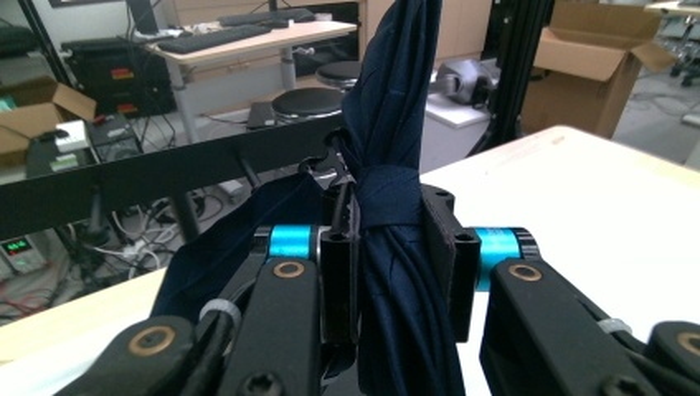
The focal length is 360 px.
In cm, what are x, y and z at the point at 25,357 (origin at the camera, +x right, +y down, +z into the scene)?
(-27.6, 13.5, 30.3)

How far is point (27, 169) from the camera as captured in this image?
1.140 metres

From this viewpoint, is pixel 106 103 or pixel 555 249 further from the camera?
pixel 106 103

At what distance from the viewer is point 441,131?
2167mm

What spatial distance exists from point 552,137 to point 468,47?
2985 mm

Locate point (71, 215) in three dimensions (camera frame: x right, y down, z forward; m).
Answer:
(-0.128, 0.008, 0.163)

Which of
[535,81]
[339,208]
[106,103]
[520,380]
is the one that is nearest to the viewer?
[520,380]

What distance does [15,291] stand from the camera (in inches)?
46.99

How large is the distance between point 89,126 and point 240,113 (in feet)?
3.543

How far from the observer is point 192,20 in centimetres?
203.5

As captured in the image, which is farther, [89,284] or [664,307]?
[89,284]

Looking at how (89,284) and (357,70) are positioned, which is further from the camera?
(357,70)

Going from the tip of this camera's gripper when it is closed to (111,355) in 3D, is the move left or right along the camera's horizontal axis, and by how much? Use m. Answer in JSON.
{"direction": "left", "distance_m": 0.045}

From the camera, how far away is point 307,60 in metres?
2.503

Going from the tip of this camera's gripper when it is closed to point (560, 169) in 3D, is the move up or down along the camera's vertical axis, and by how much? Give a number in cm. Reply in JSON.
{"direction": "up", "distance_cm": 5.0}

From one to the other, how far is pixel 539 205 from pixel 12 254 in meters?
1.587

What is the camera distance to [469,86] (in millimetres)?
2320

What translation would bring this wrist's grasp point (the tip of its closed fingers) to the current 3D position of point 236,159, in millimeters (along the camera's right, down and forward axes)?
(-70, -28, 77)

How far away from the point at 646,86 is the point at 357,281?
366.3 cm

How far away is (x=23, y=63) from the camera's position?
2.054m

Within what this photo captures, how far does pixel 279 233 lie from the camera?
8.7 cm

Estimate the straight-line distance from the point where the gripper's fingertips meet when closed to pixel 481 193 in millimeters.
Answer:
398

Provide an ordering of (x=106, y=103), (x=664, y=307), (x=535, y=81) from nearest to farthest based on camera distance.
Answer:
(x=664, y=307)
(x=535, y=81)
(x=106, y=103)

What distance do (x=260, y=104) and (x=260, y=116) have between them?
177 mm

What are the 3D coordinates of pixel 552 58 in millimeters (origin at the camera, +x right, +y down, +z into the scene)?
(1009, -698, 1778)

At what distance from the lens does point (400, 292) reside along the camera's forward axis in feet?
0.274

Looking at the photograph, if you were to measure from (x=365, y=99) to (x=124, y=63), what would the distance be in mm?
2679
